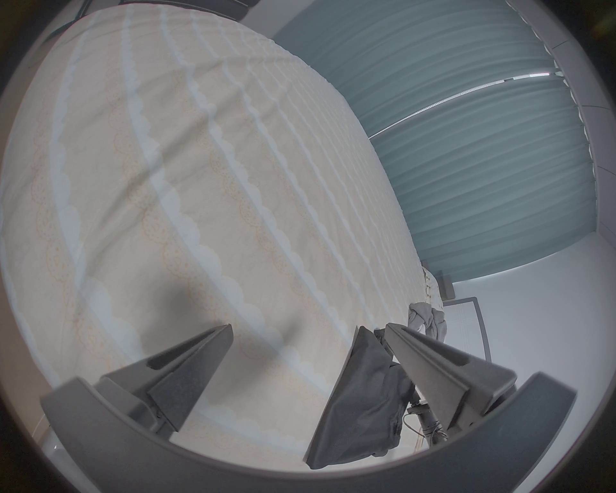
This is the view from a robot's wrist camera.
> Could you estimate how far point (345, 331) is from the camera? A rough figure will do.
roughly 22 cm
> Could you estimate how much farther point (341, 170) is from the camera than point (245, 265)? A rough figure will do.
roughly 22 cm
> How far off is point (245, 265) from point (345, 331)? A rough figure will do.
roughly 17 cm
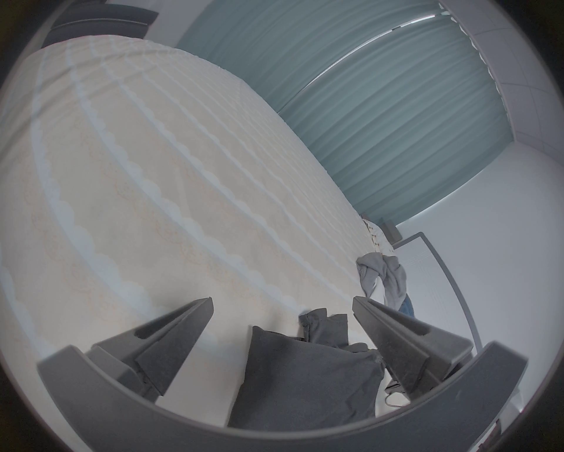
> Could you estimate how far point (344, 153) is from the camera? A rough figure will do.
roughly 125 cm
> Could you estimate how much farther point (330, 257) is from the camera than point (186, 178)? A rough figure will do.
roughly 17 cm
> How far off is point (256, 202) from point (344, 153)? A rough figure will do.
roughly 135 cm
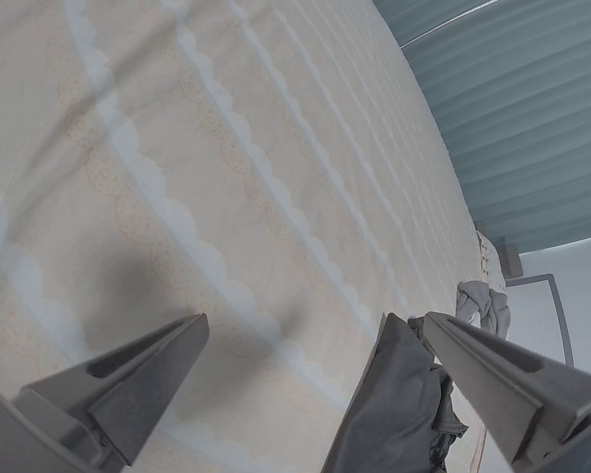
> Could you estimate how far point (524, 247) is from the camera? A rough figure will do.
roughly 132 cm
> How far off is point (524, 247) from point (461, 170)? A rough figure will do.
roughly 84 cm
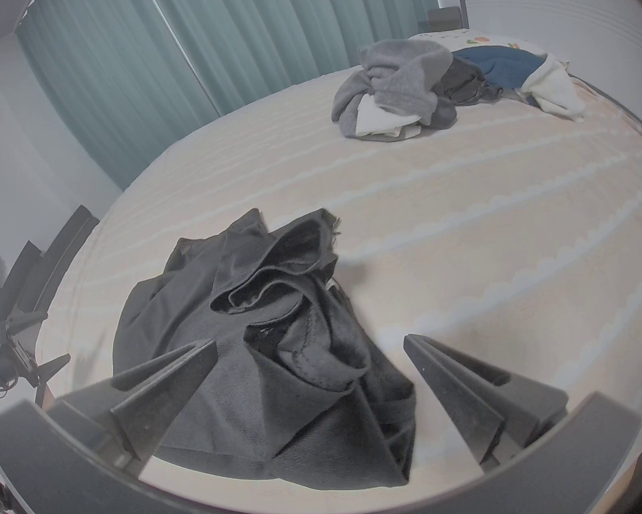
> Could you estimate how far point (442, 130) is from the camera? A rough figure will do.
roughly 25 cm
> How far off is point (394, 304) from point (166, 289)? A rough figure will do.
roughly 22 cm
